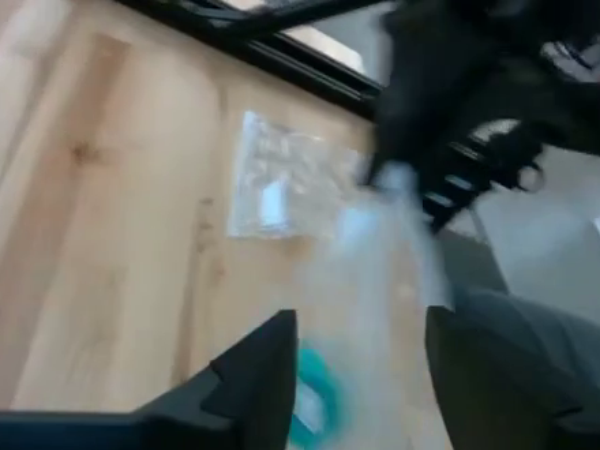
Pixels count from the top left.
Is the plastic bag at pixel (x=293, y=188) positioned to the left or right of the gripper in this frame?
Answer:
left
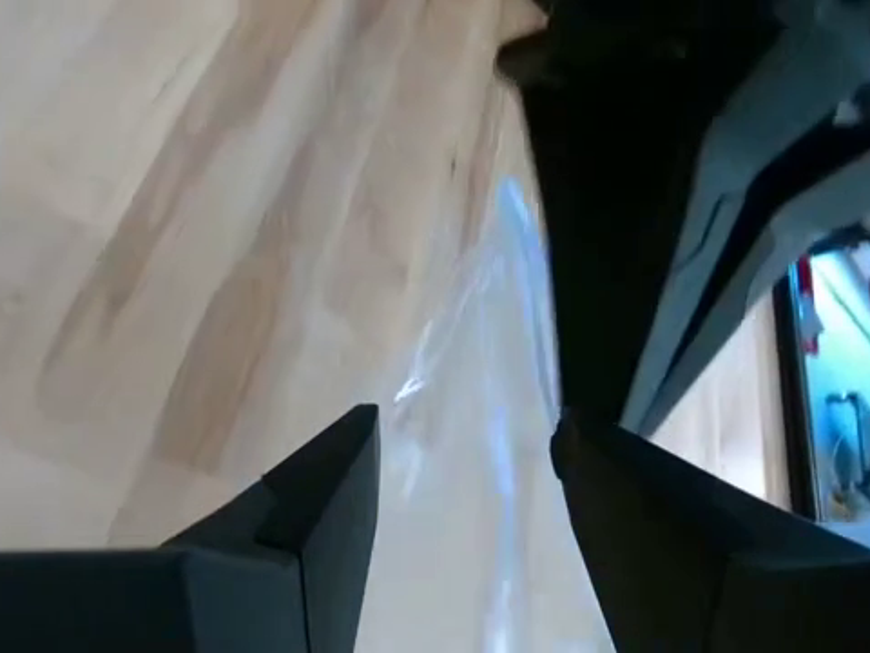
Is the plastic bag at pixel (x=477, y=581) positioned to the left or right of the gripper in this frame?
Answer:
right
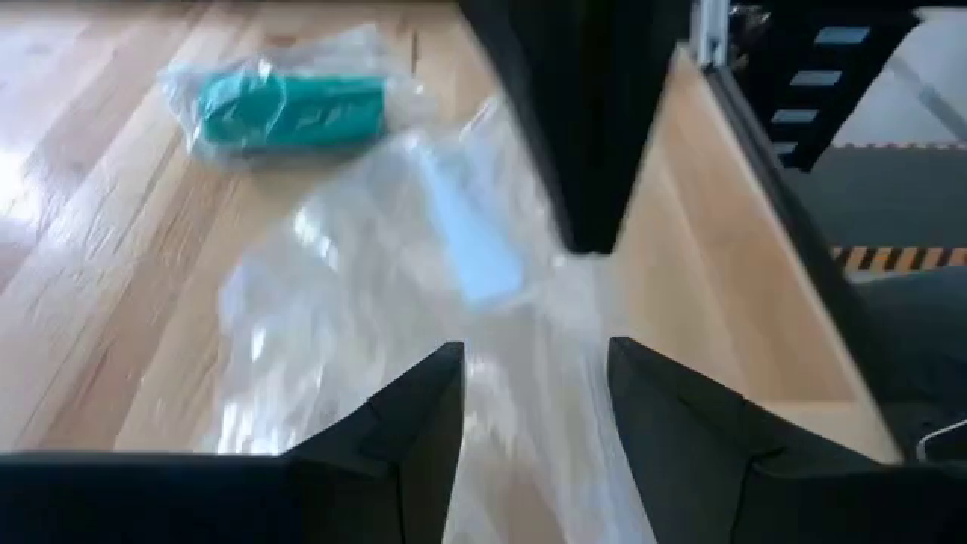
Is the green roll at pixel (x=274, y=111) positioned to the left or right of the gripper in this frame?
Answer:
left
